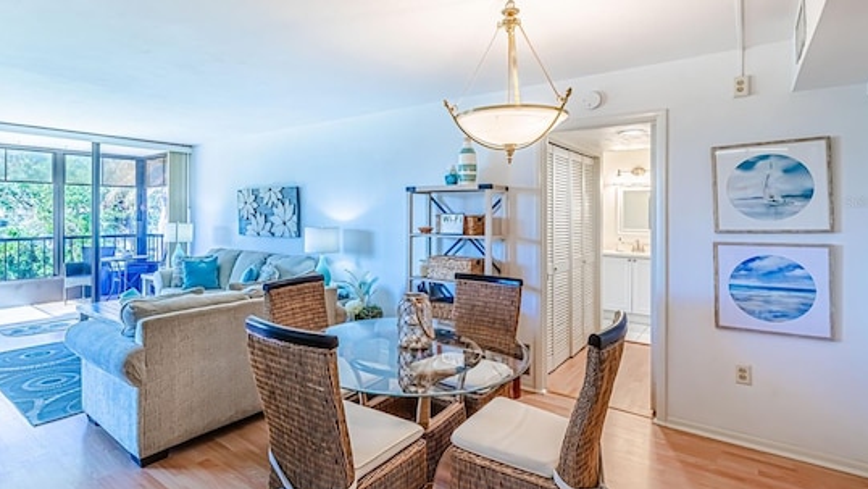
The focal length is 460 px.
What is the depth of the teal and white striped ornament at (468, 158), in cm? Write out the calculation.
Endpoints: (467, 138), (466, 184)
True size ~ 36.8 cm
Size in pixels = sqrt((467 - 466)**2 + (184 - 138)**2) = 46 px
Depth = focal length * true size / size in pixels = 460 * 36.8 / 46 = 368.0 cm
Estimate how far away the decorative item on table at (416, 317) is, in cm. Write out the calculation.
Endpoints: (414, 292), (416, 349)
True size ~ 28.4 cm
Size in pixels = sqrt((416 - 414)**2 + (349 - 292)**2) = 57 px
Depth = focal length * true size / size in pixels = 460 * 28.4 / 57 = 229.2 cm
